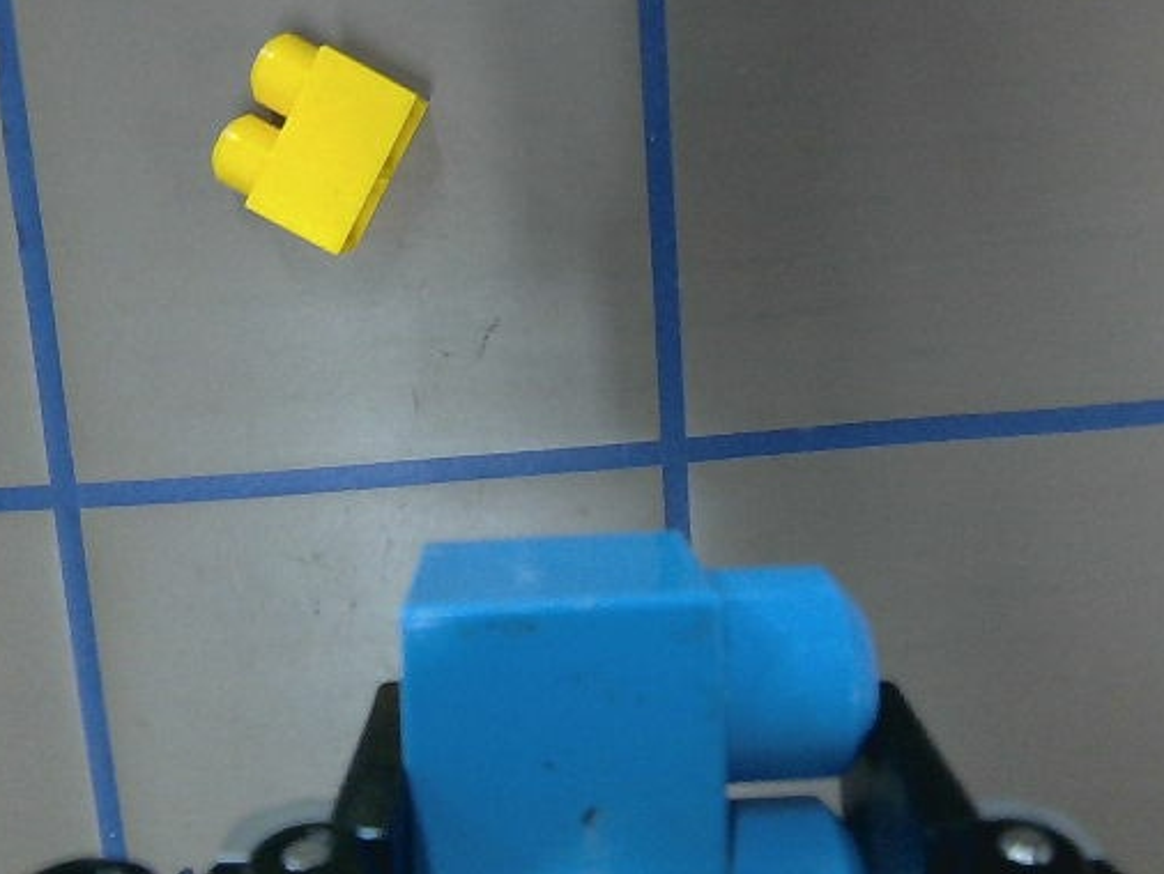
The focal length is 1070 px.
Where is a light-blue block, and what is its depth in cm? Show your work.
Location: (562, 691)
Endpoints: (403, 713), (723, 713)
Apparent size = 723 - 403 = 320 px
Real size ≈ 3.7 cm
Distance = focal length × real size / apparent size = 1070 × 3.7 / 320 = 12.4 cm
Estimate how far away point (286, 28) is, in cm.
39.4
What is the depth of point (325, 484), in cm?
42.0
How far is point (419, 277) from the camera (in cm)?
40.8
